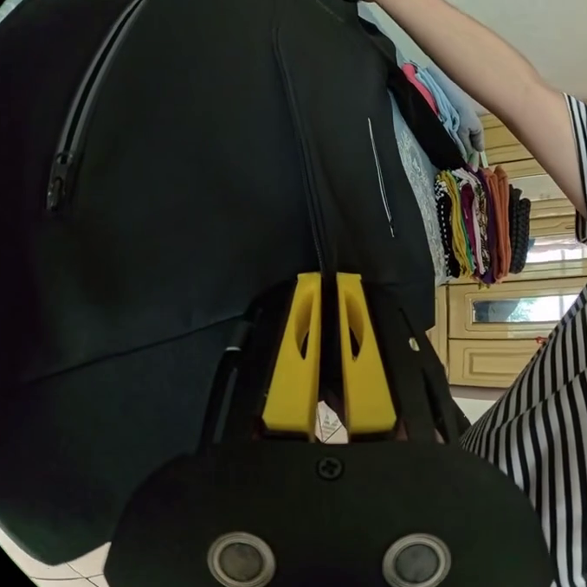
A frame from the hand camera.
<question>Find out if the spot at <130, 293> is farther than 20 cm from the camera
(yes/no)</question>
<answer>No.</answer>
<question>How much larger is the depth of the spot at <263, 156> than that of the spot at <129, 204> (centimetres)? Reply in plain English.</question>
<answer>The spot at <263, 156> sits 5.6 cm further back.</answer>
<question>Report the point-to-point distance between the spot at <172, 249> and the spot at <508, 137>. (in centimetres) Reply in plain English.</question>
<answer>roughly 152.8 cm</answer>
